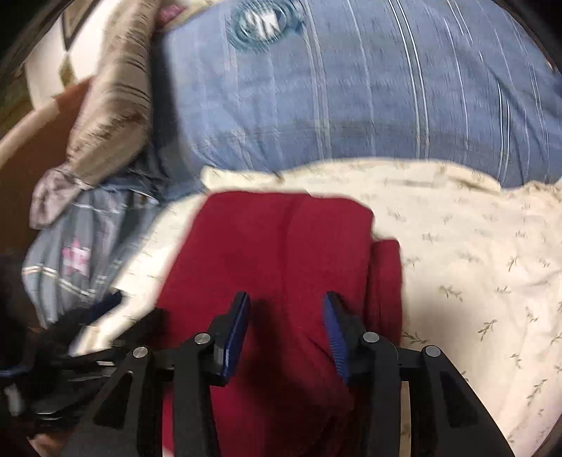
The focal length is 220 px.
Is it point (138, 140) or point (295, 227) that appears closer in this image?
point (295, 227)

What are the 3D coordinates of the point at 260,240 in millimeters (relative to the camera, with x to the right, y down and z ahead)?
(-18, 1, 157)

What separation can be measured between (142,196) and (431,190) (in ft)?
1.895

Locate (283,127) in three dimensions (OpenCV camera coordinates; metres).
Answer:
(-0.003, -0.177, 0.310)

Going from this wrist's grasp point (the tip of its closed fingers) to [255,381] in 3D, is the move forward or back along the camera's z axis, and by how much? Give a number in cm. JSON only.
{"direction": "back", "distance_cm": 3.4}

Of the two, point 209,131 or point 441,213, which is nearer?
point 441,213

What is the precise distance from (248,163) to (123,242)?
30.8 centimetres

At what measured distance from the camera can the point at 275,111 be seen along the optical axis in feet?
0.988

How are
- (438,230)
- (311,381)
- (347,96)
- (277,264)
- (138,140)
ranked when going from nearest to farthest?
(311,381) → (277,264) → (438,230) → (347,96) → (138,140)

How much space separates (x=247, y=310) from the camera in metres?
0.107

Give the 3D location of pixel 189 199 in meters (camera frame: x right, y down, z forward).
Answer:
(-0.192, -0.080, 0.400)

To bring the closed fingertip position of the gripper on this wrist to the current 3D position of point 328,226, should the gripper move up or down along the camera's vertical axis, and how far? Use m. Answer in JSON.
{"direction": "up", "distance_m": 0.045}

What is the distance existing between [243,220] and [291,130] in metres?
0.214

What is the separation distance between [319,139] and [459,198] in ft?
0.726

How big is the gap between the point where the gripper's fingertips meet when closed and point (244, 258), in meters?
0.042

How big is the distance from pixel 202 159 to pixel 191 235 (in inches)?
11.34

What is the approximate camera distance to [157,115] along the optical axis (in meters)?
0.375

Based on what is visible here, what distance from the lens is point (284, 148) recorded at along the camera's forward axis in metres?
0.327

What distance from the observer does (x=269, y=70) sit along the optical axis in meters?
0.270

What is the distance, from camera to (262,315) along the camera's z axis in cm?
12.3

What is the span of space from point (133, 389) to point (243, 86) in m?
0.399

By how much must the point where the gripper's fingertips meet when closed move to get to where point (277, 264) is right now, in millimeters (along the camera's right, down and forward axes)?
(-6, -20, 16)

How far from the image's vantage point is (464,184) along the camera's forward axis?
0.749ft

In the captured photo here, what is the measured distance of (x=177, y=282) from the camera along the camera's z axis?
0.457 ft

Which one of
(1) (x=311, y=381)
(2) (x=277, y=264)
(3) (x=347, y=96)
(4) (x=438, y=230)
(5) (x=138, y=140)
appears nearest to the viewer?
(1) (x=311, y=381)

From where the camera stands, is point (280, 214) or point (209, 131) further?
point (209, 131)

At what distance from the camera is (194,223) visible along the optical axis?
0.168 meters
